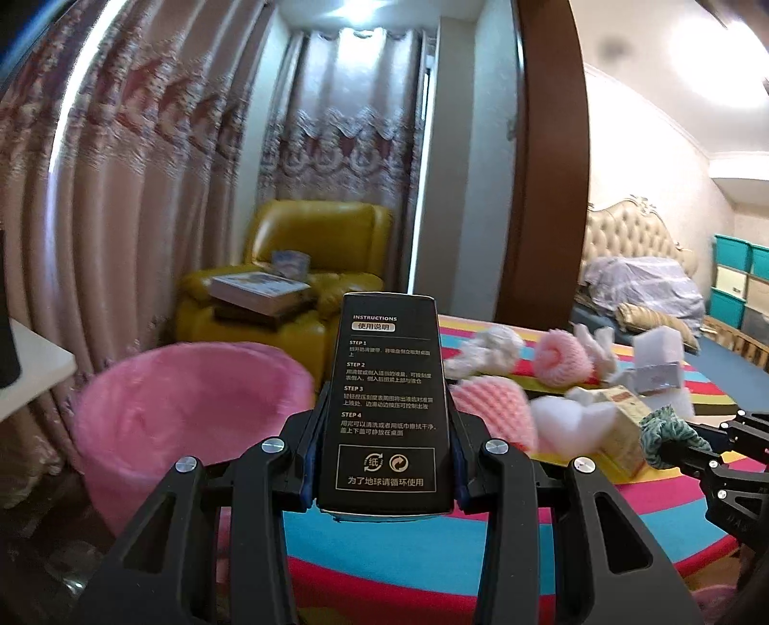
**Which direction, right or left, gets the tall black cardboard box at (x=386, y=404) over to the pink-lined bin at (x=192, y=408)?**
Left.

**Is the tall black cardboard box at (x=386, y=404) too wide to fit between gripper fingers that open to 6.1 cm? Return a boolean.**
False

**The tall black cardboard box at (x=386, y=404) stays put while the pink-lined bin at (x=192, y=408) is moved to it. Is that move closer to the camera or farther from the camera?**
Closer.

